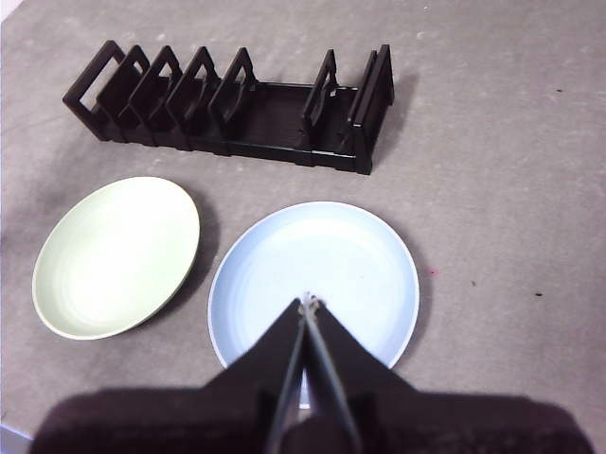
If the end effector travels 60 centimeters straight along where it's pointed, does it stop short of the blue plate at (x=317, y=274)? No.
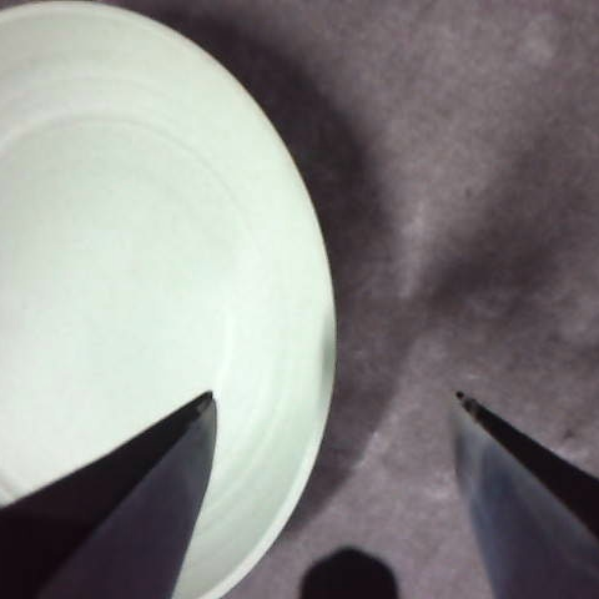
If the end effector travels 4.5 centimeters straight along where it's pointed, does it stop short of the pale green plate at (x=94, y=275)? Yes.
